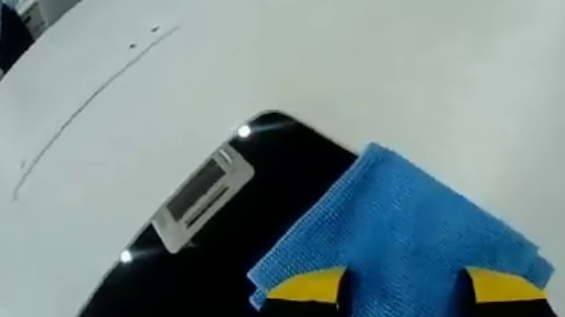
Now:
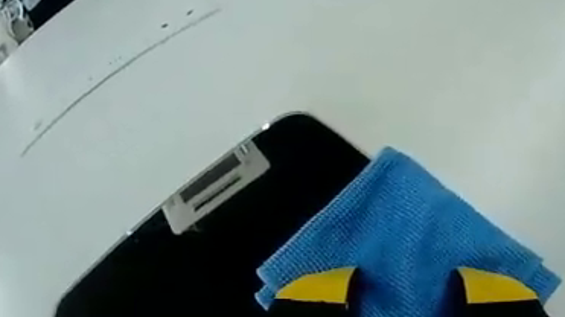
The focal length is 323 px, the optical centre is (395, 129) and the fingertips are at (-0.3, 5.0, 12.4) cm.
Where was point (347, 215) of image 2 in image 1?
[333, 214]
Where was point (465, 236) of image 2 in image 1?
[460, 230]
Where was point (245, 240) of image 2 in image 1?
[240, 250]
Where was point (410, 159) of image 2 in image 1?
[396, 154]
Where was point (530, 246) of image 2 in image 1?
[524, 233]
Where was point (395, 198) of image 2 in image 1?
[383, 196]
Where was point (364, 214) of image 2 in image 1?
[352, 212]
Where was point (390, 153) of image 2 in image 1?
[375, 149]
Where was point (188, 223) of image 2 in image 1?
[183, 241]
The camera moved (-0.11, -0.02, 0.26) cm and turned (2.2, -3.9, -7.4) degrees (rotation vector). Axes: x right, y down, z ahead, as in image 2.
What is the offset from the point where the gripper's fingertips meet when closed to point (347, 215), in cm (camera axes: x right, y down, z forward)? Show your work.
In image 1: (333, 214)
Lens distortion: small
Corrected for the turn = (333, 214) rotated by (-2.2, 3.9, 7.4) degrees = (344, 219)
Parallax in y = 219 - 215 = 4 px, too small to triangulate
Estimated depth ≈ 12.7 cm
Right of the camera ≈ -2.0 cm
Down from the camera ≈ 3.5 cm
Offset = (right, down, depth) - fingertips = (-2.0, 3.5, 12.7) - (-0.3, 5.0, 12.4) = (-1.7, -1.5, 0.3) cm
Between the fingers? maybe
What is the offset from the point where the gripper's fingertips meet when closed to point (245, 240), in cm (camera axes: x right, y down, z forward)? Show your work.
In image 1: (240, 250)
Lens distortion: too large to triangulate
Estimated depth ≈ 13.7 cm
Right of the camera ≈ -7.2 cm
Down from the camera ≈ 5.3 cm
Offset = (right, down, depth) - fingertips = (-7.2, 5.3, 13.7) - (-0.3, 5.0, 12.4) = (-6.9, 0.3, 1.3) cm
Between the fingers? no
